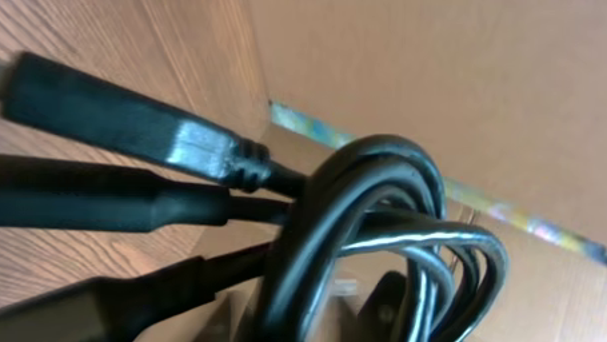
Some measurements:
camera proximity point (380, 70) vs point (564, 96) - point (564, 96)
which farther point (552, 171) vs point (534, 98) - point (552, 171)
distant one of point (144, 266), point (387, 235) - point (144, 266)
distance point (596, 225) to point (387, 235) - 29.7 inches
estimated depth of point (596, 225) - 27.4 inches
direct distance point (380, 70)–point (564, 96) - 9.3 inches
